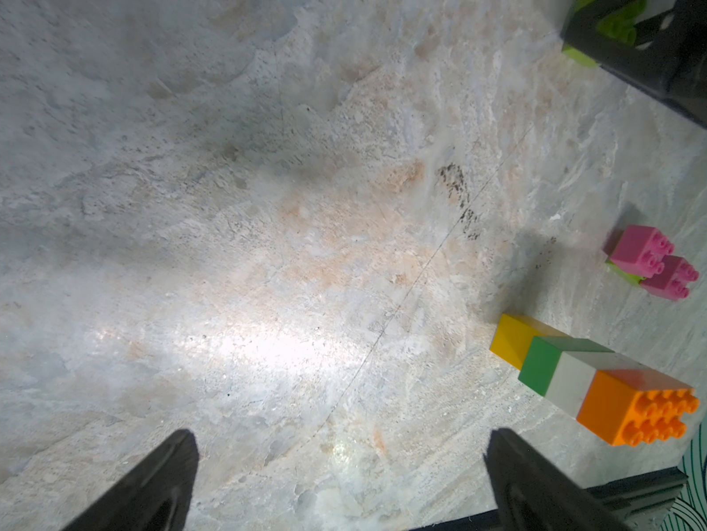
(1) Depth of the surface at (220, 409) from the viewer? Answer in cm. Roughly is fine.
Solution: 17 cm
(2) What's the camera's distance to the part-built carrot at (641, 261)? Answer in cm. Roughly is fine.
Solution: 26 cm
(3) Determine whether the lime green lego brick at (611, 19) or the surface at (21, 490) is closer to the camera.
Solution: the surface at (21, 490)
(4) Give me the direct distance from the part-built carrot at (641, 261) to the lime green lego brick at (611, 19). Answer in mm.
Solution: 174 mm
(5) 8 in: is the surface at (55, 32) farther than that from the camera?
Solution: no
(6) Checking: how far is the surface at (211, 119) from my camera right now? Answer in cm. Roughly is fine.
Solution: 13 cm
